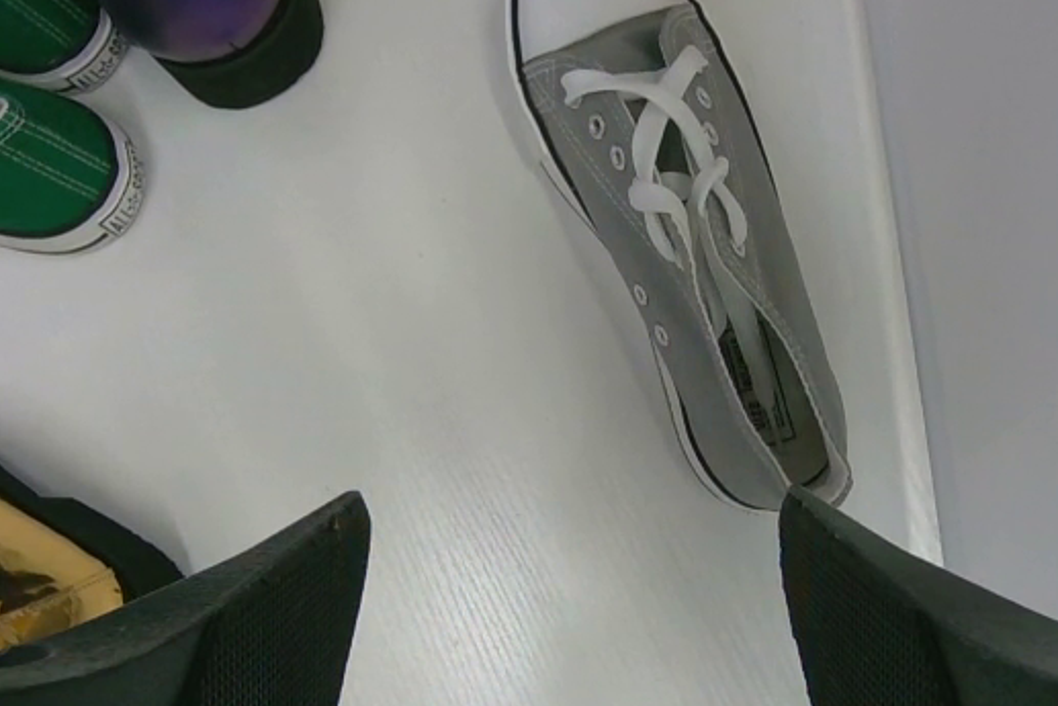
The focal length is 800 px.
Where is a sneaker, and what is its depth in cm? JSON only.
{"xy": [631, 95], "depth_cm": 28.3}
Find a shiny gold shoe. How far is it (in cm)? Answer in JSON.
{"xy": [13, 565], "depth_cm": 28.7}
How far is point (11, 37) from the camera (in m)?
0.320
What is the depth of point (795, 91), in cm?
34.9
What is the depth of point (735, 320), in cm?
27.4
